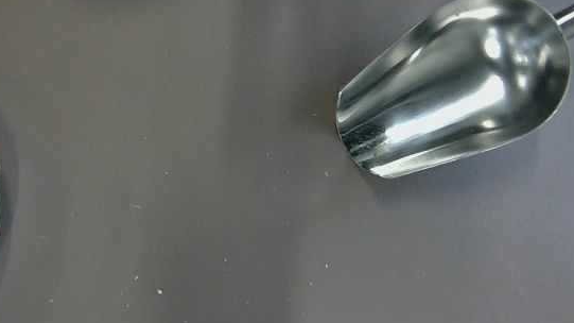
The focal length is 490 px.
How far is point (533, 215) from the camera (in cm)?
32.5
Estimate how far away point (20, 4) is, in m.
0.380
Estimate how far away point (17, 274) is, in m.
0.354
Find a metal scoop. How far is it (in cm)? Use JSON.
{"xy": [454, 84], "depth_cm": 30.9}
